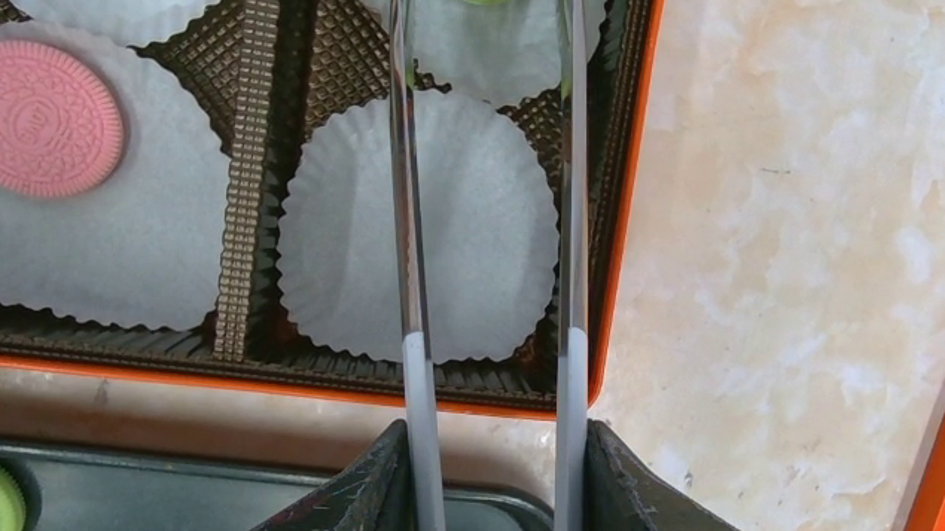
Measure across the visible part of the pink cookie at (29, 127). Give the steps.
Actual size: about 4.4 cm
Edge pixels: (5, 187), (60, 50)
Apparent size = sqrt((60 - 5)^2 + (187 - 50)^2) = 148 px
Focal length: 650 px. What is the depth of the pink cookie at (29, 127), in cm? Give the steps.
Distance = focal length * actual size / apparent size = 650 * 4.4 / 148 = 19.3 cm
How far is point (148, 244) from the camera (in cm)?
20.7
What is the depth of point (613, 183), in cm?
19.4
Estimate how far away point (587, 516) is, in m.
0.125
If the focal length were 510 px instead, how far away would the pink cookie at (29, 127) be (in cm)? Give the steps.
Distance = focal length * actual size / apparent size = 510 * 4.4 / 148 = 15.2 cm
